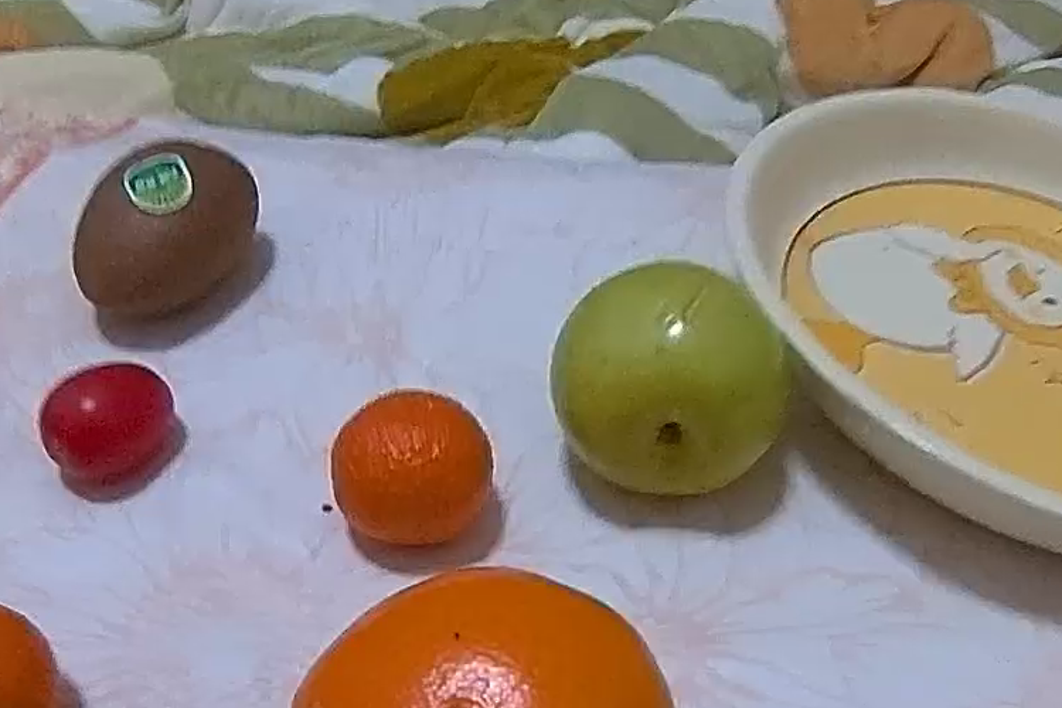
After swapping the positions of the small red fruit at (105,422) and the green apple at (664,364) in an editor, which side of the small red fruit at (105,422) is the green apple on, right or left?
Left.
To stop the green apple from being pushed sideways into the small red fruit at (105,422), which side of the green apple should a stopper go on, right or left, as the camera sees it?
Left.
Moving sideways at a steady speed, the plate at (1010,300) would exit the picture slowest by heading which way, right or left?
Left.
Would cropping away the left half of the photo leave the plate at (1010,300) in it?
Yes.
